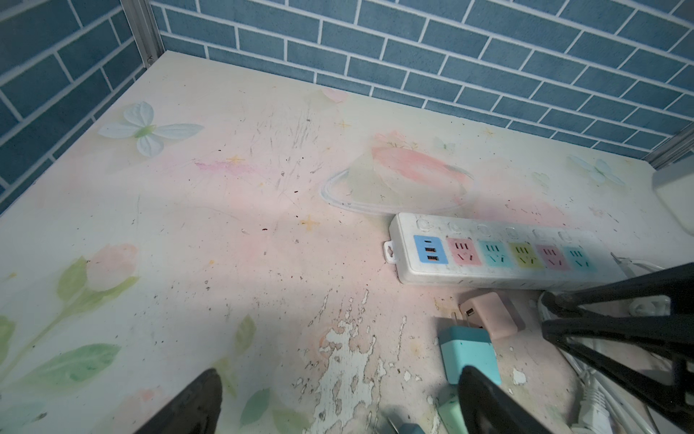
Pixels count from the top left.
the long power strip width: 87 millimetres
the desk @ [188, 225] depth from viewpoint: 264 millimetres
